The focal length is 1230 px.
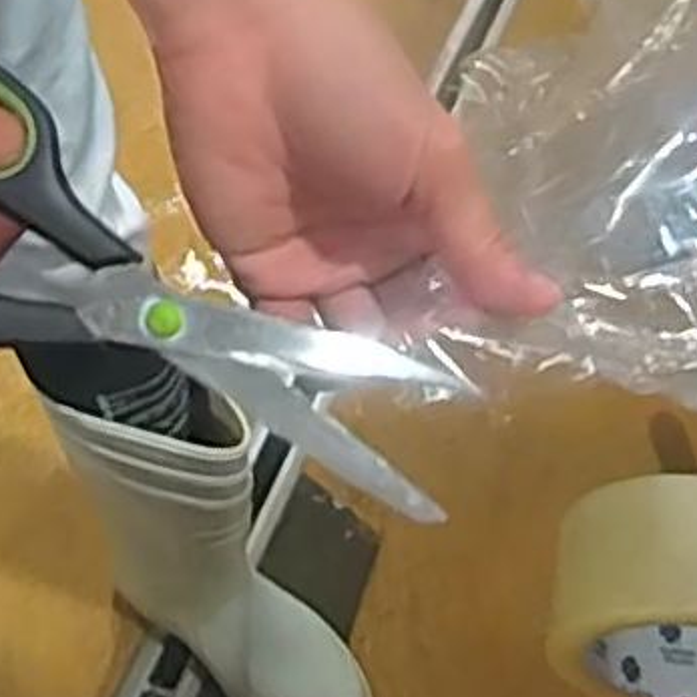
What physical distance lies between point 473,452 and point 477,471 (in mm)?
23

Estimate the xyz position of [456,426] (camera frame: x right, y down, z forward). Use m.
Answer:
(0.115, 0.082, 1.305)

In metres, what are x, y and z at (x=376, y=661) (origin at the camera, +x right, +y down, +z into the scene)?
(0.028, 0.300, 1.209)

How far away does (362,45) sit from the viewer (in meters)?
0.34

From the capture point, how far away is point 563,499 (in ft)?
3.98

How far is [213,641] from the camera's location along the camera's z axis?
1086 mm

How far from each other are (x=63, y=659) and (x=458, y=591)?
37.6cm

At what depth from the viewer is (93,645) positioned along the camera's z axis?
3.937 ft

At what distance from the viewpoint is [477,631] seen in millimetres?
1183

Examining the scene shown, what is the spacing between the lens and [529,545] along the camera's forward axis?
120.6 cm

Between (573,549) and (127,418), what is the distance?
45.6cm

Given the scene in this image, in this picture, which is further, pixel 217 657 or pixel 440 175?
pixel 217 657

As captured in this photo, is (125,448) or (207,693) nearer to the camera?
(125,448)

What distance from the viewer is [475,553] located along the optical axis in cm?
122.1

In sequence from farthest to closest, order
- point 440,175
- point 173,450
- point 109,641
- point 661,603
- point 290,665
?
1. point 109,641
2. point 290,665
3. point 173,450
4. point 661,603
5. point 440,175

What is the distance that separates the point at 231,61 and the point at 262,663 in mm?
816

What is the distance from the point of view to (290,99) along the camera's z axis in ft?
1.11

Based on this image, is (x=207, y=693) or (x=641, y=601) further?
(x=207, y=693)

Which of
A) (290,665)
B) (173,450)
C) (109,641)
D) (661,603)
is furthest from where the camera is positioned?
(109,641)

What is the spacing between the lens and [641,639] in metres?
0.48

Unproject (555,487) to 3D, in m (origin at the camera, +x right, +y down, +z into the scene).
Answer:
(0.207, 0.138, 1.234)

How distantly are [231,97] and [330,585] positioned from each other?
939 mm

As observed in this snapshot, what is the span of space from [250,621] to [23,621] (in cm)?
25.7
